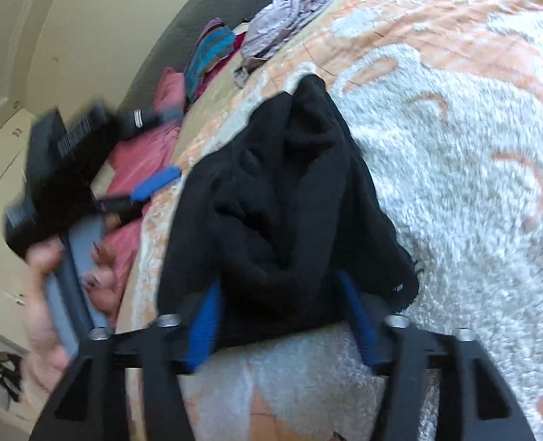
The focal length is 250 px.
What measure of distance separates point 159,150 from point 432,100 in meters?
1.20

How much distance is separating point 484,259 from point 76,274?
0.750 feet

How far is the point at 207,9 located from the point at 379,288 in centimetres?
206.7

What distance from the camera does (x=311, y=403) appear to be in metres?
0.11

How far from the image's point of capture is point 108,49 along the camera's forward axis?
1.48 metres

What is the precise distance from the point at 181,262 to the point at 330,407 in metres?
0.13

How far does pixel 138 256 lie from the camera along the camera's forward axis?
0.72 meters

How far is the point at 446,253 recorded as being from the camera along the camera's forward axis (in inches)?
3.46

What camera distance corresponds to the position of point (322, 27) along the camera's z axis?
36.3 centimetres

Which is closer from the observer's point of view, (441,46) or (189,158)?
(441,46)

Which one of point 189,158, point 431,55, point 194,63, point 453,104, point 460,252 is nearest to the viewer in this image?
point 460,252

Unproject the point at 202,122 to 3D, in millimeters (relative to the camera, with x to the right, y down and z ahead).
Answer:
(-252, -352, 807)

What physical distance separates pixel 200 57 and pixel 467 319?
1.80 metres

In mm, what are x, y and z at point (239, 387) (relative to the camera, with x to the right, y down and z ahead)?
(-25, 123, 147)

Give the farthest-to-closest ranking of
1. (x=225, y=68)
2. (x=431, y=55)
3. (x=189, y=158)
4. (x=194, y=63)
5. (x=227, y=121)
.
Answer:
1. (x=194, y=63)
2. (x=225, y=68)
3. (x=189, y=158)
4. (x=227, y=121)
5. (x=431, y=55)

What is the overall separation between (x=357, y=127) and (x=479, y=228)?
0.13 meters

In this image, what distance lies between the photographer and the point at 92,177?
132 millimetres

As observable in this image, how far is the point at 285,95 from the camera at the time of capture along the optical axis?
0.18 meters

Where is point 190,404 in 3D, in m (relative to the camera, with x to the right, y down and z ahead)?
(-0.082, 0.182, 0.181)

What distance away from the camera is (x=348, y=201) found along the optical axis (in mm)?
119

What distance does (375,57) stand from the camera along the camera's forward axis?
0.645ft

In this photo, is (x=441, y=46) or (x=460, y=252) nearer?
(x=460, y=252)

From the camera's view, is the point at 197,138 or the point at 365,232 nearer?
the point at 365,232
